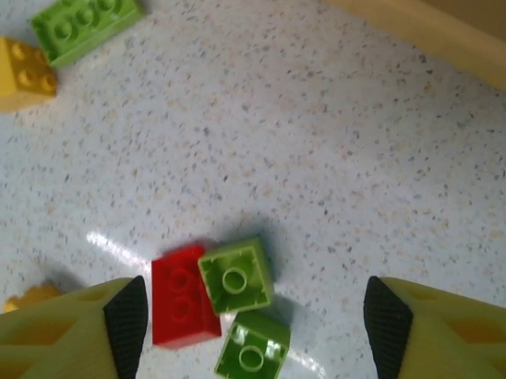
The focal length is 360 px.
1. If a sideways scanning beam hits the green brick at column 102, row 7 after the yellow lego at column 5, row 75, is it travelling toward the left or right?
right
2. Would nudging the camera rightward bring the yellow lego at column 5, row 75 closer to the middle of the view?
no
